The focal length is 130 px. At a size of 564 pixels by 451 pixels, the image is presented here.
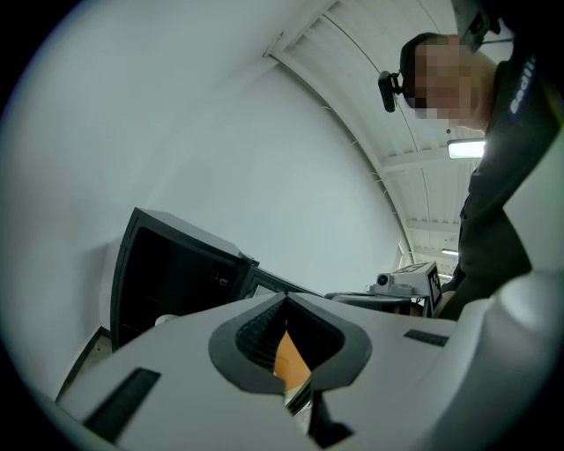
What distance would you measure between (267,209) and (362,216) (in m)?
1.292

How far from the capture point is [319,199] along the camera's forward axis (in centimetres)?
118.3

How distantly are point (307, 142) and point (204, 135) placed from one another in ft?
2.796

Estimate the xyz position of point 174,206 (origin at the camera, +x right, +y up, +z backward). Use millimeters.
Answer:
(-631, 118, -649)

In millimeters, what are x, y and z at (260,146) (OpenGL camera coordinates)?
(-166, 589, -885)

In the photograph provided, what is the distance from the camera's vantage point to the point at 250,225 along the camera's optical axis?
89.5 centimetres

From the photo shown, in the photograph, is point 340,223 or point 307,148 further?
point 340,223

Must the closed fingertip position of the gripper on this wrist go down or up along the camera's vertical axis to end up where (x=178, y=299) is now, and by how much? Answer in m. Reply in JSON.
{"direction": "down", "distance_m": 0.285}

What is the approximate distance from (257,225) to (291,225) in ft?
0.905

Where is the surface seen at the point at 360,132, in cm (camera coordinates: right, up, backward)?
(91.2, 110.7, -124.1)

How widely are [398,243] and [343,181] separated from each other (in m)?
2.398

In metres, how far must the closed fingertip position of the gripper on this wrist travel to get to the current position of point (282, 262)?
0.953

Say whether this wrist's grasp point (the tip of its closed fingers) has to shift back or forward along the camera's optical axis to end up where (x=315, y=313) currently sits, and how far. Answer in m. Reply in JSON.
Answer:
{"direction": "back", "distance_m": 0.037}

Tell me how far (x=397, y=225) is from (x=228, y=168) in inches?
124.58

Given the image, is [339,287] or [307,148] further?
[339,287]

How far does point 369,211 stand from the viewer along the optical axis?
1.657m

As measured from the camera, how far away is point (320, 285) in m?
1.268

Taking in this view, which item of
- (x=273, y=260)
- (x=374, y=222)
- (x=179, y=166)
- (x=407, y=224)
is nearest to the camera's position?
(x=179, y=166)

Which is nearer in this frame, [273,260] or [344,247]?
[273,260]

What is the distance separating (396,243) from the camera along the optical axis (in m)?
2.345

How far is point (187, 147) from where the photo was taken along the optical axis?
644 millimetres

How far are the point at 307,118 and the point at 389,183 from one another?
1550mm

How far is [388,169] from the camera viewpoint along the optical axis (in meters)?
1.460

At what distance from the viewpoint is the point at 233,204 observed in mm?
832

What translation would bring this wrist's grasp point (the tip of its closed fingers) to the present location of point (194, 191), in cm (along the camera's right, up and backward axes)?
(-54.2, 26.5, -59.3)

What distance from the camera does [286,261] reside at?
1.054 m

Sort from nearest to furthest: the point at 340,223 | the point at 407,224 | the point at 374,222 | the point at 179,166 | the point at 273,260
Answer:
the point at 179,166
the point at 273,260
the point at 340,223
the point at 374,222
the point at 407,224
